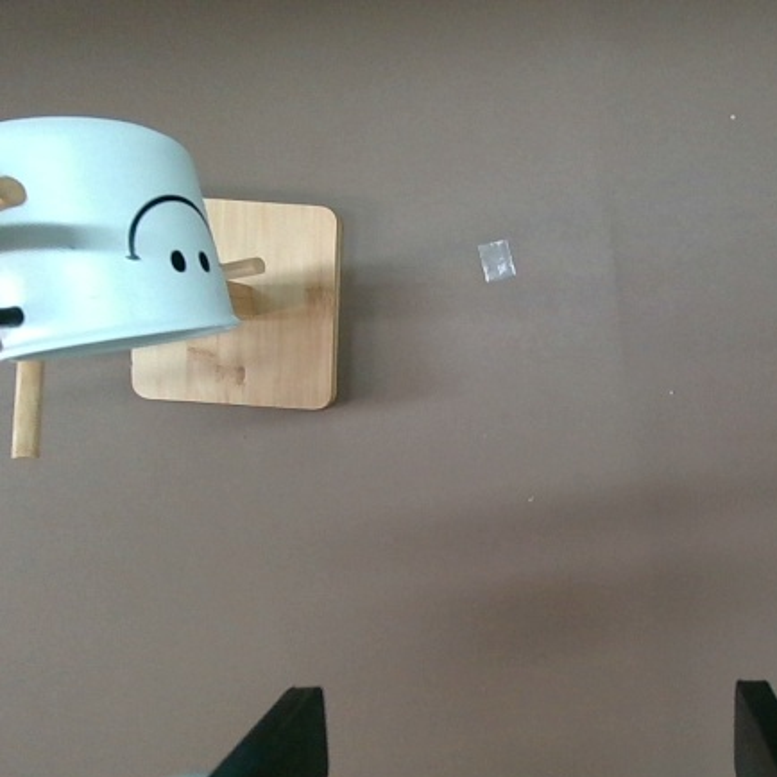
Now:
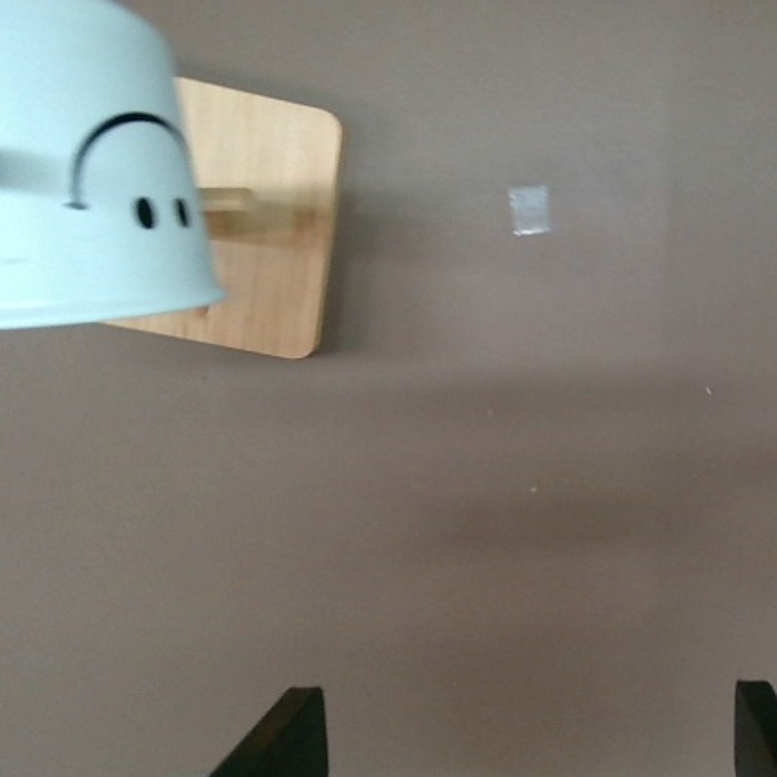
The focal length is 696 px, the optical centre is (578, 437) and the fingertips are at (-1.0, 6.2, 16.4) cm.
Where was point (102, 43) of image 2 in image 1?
[146, 153]
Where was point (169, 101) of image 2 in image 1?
[194, 191]
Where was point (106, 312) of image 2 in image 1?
[154, 328]
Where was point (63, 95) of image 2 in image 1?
[121, 187]
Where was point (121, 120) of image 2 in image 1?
[160, 200]
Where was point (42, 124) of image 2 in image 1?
[107, 206]
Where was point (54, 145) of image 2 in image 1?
[117, 219]
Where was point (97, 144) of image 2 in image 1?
[145, 217]
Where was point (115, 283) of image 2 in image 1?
[159, 308]
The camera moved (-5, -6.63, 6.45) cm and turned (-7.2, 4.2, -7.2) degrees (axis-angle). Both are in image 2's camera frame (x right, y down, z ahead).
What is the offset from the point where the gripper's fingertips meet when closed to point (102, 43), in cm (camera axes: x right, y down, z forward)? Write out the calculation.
Match in image 1: (146, 153)
Lens distortion: small
Corrected for the turn = (146, 153) rotated by (7.2, -4.2, 7.2) degrees = (88, -37)
Disparity in y = -37 - 43 = -80 px
Pixels from centre = -37 - 437 = -474 px
Depth = (focal length × move down - pixels from centre × move ahead) / disparity = (696 × (-6.63) - (-474) × 6.45) / (-80) = (-4614.48 - (-3057.3)) / (-80) = -1557.18 / (-80) = 19.5 cm
Right of the camera ≈ -13.5 cm
Down from the camera ≈ -11.2 cm
Offset = (right, down, depth) - fingertips = (-13.5, -11.2, 19.5) - (-1.0, 6.2, 16.4) = (-12.5, -17.4, 3.1) cm
Between the fingers? no
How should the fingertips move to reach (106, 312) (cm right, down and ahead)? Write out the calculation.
Match in image 1: (154, 328)
Lens distortion: small
Corrected for the turn = (154, 328) rotated by (7.2, -4.2, 7.2) degrees = (89, 167)
Disparity in y = 167 - 312 = -145 px
Pixels from centre = 167 - 437 = -270 px
Depth = (focal length × move down - pixels from centre × move ahead) / disparity = (696 × (-6.63) - (-270) × 6.45) / (-145) = (-4614.48 - (-1741.5)) / (-145) = -2872.98 / (-145) = 19.8 cm
Right of the camera ≈ -13.6 cm
Down from the camera ≈ -3.6 cm
Offset = (right, down, depth) - fingertips = (-13.6, -3.6, 19.8) - (-1.0, 6.2, 16.4) = (-12.6, -9.8, 3.4) cm
Between the fingers? no
